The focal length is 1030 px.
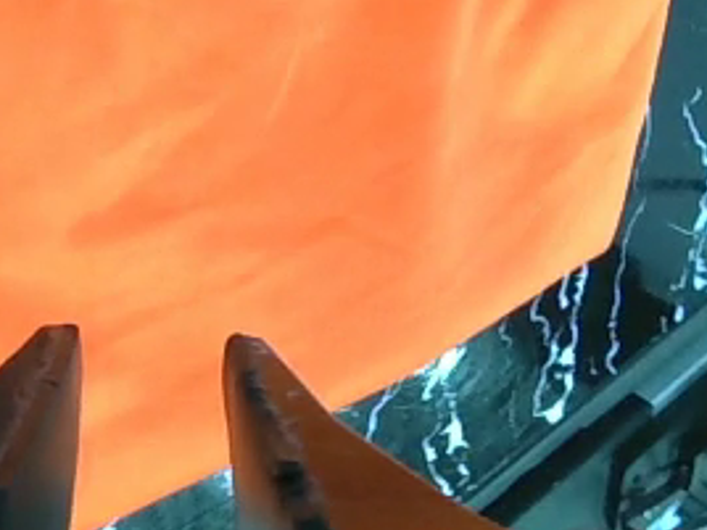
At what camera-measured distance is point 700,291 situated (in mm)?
501

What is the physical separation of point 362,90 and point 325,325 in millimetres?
63

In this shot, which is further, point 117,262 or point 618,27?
point 618,27

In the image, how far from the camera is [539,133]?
29.5 centimetres

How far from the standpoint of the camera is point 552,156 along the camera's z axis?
1.003 ft

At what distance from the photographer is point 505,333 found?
1.288ft

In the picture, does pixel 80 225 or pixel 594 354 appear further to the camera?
pixel 594 354

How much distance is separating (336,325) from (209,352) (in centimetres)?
4.2

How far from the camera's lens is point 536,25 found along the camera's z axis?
0.271 m

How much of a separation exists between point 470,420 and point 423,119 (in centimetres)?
17.6

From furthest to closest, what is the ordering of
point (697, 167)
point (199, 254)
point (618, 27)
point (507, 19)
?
point (697, 167) → point (618, 27) → point (507, 19) → point (199, 254)

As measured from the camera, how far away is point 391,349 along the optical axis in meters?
0.287

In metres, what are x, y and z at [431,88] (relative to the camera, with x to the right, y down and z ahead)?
(0.018, -0.043, 0.255)

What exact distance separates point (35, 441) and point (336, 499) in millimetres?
33

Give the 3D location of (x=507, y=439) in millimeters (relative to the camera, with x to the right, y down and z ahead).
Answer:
(60, 69, 431)

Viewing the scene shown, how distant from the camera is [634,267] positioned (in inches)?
17.47

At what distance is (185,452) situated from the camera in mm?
240

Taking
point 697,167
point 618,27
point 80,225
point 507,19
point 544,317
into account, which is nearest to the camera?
point 80,225

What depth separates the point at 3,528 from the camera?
8.2cm

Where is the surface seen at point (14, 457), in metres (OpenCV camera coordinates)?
(-0.031, 0.018, 0.091)

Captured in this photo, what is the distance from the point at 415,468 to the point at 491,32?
0.186m

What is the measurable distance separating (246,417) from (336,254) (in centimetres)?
13.7
